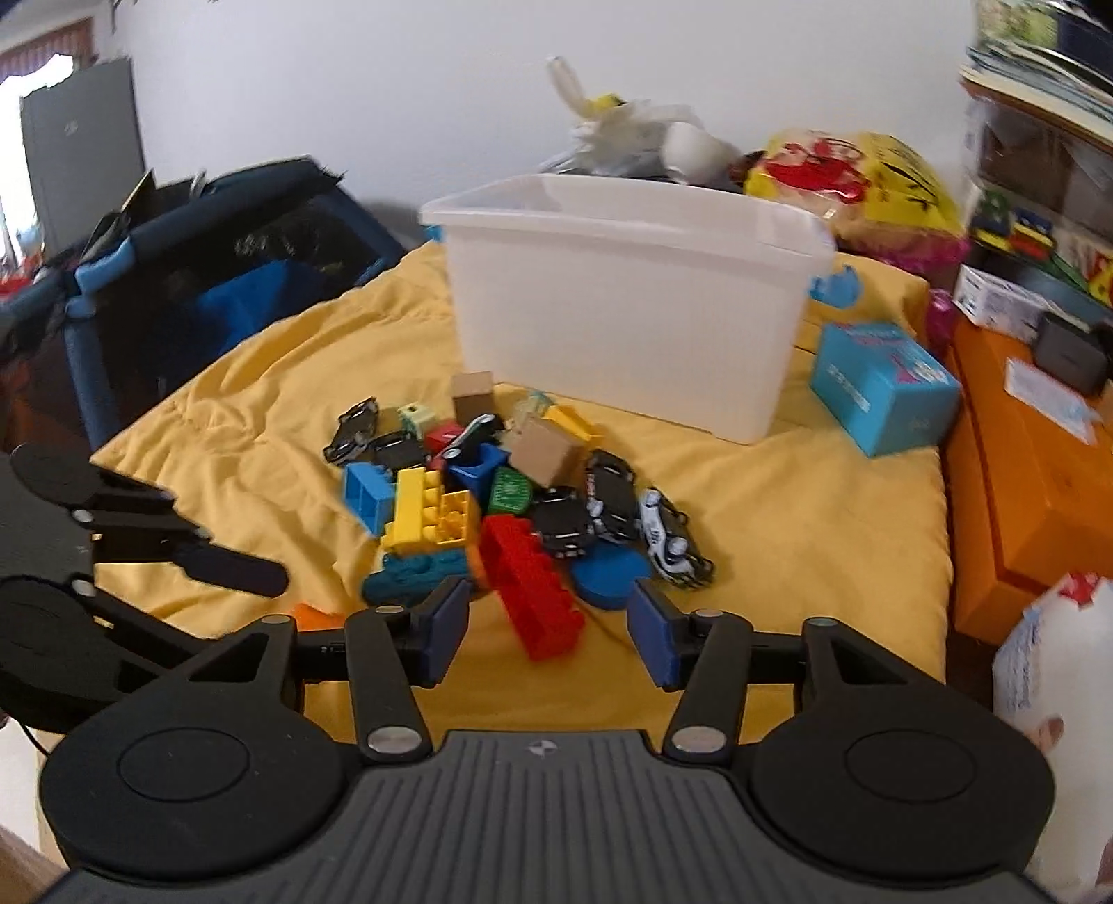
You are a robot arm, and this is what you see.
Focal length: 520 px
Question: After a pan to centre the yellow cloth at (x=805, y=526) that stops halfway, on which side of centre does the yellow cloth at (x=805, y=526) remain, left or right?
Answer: right

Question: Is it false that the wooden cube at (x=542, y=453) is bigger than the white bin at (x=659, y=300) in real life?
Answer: yes

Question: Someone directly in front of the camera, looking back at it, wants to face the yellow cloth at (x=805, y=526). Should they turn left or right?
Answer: left

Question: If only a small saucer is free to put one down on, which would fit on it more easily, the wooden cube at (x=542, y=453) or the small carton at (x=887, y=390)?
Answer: the wooden cube

